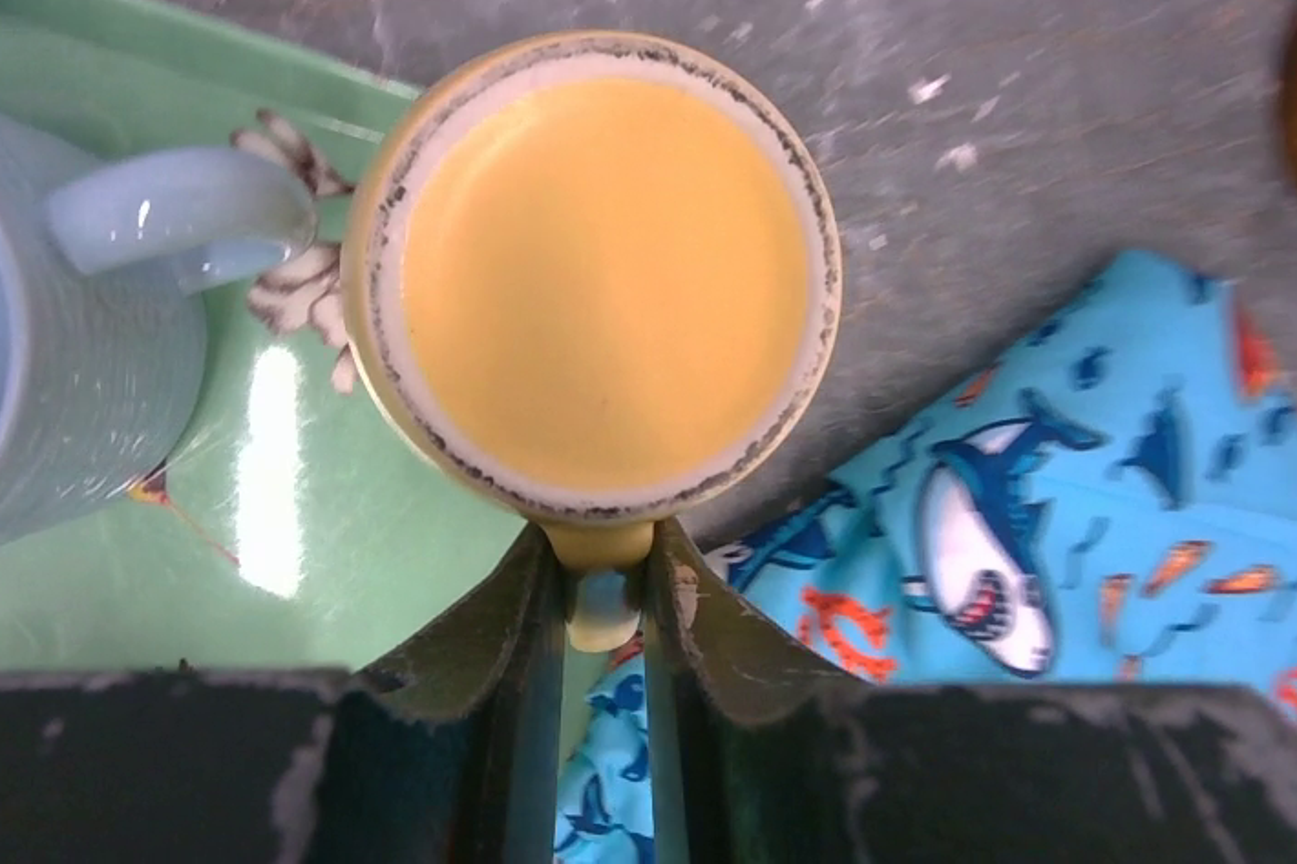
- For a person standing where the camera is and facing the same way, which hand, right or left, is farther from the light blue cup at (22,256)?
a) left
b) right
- b
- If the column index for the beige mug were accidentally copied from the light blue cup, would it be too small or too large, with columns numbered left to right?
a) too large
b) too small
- b
